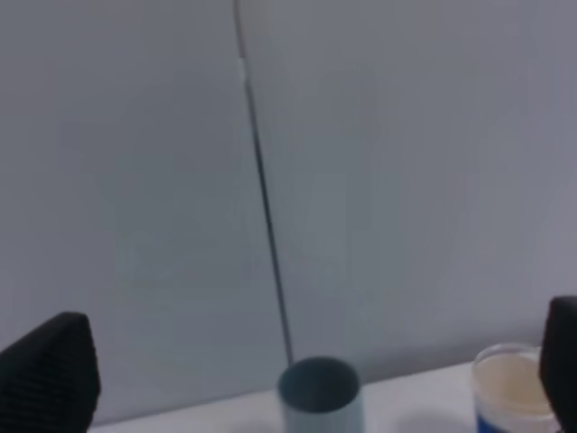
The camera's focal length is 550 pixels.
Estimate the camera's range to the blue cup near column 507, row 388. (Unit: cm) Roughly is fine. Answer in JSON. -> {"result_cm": 41}
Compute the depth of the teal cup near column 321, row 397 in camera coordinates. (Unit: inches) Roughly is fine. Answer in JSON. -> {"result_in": 18}
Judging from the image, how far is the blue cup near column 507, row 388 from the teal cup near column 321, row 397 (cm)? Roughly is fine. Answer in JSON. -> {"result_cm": 14}
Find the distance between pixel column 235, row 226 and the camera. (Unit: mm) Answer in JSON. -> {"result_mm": 533}
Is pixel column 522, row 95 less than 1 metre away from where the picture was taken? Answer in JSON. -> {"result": true}
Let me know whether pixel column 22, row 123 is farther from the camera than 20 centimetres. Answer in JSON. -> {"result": true}
